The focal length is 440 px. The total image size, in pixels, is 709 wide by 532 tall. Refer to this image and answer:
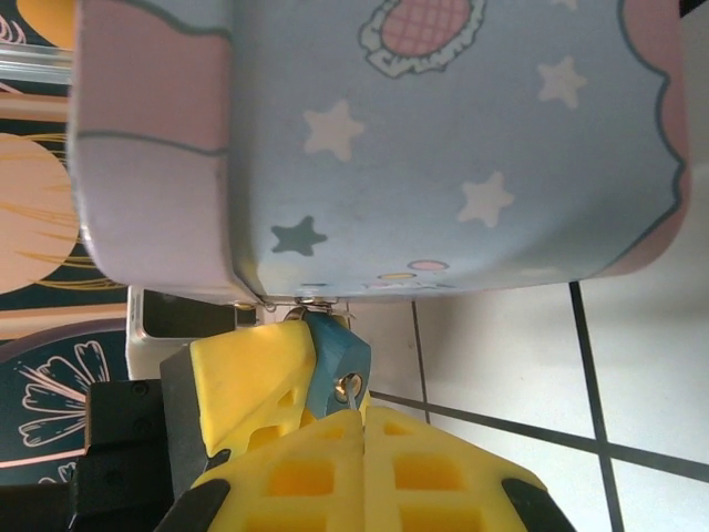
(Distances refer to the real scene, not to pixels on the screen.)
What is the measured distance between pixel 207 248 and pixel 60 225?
778 mm

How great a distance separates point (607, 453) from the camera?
0.383 ft

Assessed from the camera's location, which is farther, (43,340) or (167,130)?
(43,340)

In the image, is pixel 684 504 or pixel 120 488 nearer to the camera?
pixel 684 504

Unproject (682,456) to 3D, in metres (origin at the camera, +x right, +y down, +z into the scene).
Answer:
(0.075, 0.042, 0.098)

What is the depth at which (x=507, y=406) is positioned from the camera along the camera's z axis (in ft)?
0.506

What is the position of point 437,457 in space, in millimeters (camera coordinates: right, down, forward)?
(13, 30, 70)

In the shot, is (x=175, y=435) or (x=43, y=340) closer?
(x=175, y=435)

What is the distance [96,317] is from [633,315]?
755mm

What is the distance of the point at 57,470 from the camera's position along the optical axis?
2.101ft

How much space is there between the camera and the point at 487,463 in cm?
6.7

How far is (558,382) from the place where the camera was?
0.132 m

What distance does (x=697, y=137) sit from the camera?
0.092 m

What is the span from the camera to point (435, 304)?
19.7 cm

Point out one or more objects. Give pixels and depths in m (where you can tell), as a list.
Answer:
- teal padlock [335, 353]: 0.109 m
- key [357, 400]: 0.111 m
- pastel tin box [443, 133]

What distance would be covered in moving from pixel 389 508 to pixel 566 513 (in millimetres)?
105

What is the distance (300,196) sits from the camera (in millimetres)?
61

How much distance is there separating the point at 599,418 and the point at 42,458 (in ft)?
2.541
